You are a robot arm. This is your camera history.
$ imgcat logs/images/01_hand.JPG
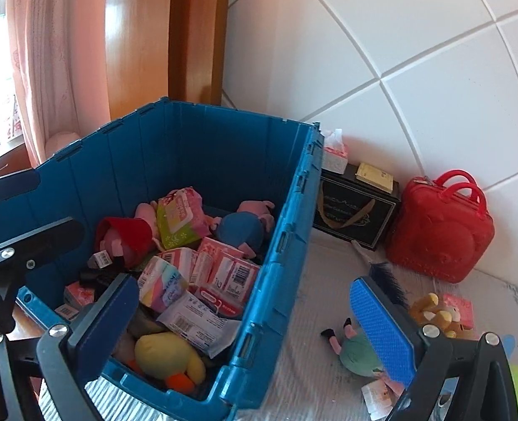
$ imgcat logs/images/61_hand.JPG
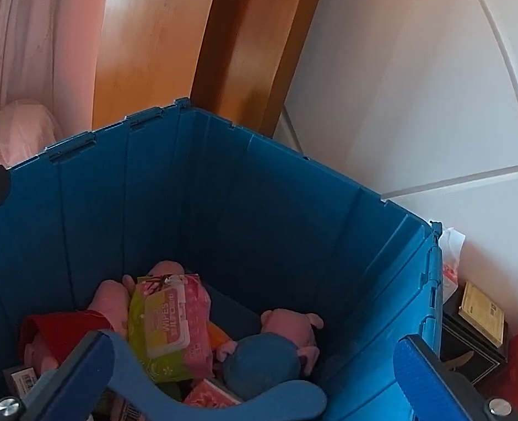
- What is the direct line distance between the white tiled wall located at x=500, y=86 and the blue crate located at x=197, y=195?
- 0.518 meters
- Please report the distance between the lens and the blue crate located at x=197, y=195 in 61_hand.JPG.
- 0.534 meters
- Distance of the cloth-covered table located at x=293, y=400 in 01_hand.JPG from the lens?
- 0.357 meters
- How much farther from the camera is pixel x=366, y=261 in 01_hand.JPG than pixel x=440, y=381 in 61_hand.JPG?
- 0.555 meters
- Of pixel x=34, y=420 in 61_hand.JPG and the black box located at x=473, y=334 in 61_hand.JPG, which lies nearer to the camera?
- pixel x=34, y=420 in 61_hand.JPG
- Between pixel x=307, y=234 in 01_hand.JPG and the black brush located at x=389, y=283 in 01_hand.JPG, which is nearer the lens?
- pixel x=307, y=234 in 01_hand.JPG
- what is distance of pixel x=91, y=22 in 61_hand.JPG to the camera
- 0.881 meters
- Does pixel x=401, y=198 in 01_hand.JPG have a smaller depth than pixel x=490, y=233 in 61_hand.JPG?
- no
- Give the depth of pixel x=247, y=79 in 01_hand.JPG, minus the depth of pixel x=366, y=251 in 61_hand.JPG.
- 0.237 meters
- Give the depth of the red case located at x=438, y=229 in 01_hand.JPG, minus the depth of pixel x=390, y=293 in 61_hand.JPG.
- 0.140 meters
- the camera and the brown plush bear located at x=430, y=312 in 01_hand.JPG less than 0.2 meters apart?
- no
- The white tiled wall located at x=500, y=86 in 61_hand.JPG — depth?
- 0.395 meters
